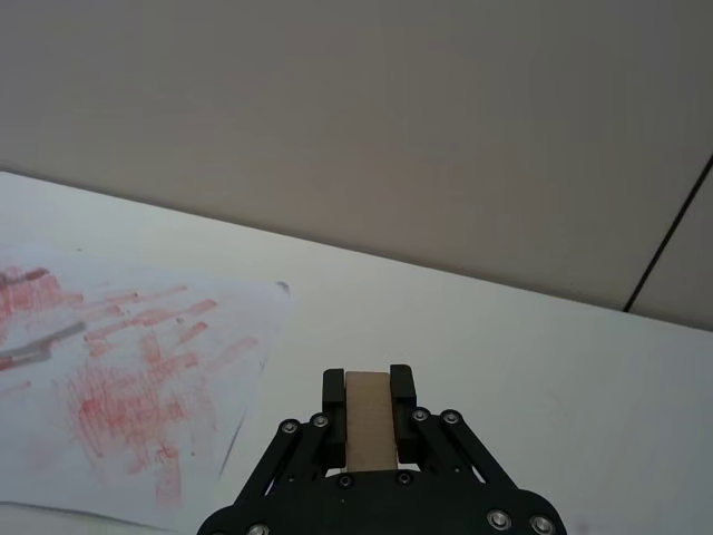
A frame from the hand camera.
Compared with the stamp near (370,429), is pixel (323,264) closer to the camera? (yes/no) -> No.
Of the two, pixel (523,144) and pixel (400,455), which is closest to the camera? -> Pixel (400,455).
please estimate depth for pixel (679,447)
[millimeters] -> 295mm.
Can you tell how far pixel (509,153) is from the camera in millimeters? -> 352mm.
